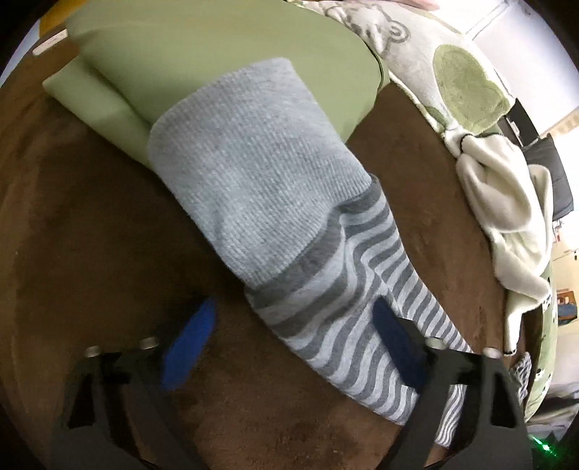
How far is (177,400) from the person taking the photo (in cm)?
8.5

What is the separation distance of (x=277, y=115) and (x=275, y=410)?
151 millimetres

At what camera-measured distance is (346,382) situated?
10.6 centimetres

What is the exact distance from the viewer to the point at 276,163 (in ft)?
0.262

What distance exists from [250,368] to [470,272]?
298 millimetres

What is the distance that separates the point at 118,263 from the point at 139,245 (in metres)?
0.016

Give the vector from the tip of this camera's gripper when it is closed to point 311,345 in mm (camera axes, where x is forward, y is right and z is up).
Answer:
(-33, 10, -16)

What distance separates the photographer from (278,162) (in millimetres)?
80

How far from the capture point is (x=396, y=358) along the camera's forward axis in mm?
77

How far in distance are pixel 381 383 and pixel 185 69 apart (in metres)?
0.210

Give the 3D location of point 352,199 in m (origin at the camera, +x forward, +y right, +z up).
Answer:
(0.099, 0.028, 0.019)

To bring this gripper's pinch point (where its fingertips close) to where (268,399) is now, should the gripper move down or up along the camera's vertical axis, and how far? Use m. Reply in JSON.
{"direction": "down", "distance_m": 0.058}

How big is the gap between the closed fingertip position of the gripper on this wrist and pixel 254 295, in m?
0.044

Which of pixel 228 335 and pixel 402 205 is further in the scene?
pixel 402 205

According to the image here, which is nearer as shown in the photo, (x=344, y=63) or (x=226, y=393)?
(x=226, y=393)

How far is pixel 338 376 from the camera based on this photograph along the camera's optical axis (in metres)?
0.105

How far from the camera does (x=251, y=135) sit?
0.241 feet

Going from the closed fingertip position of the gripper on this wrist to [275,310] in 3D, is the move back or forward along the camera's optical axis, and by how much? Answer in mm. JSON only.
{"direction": "back", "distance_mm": 41}

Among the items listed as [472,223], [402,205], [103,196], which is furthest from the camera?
[472,223]

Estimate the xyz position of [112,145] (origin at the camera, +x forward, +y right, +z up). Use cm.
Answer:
(10.2, -11.7, 6.2)

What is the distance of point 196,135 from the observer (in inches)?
2.70

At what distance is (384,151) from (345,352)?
7.98 inches

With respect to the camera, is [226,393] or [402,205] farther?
[402,205]

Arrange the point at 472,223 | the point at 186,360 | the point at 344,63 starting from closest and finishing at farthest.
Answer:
the point at 186,360, the point at 344,63, the point at 472,223

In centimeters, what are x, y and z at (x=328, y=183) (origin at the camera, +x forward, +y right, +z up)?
(9.2, 1.6, 2.4)

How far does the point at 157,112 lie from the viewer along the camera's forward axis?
0.081 metres

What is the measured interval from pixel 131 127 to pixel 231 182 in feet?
0.246
